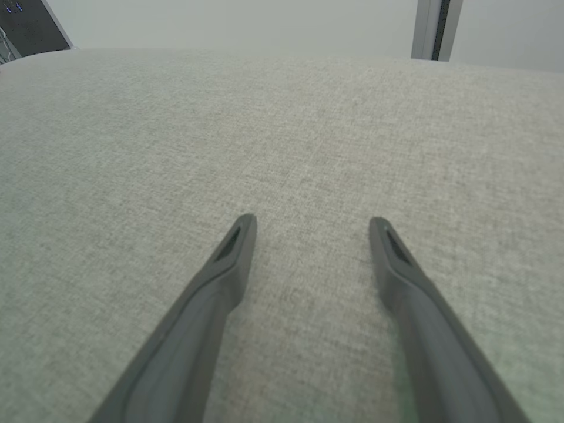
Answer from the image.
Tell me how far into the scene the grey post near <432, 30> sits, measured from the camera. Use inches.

16.8 inches

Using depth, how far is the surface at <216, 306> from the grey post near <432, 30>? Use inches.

21.2 inches

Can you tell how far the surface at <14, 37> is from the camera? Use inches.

65.0 inches

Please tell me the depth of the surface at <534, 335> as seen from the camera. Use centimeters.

7.1 centimeters

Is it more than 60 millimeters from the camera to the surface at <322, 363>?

Yes

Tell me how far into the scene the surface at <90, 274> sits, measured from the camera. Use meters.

0.117 meters

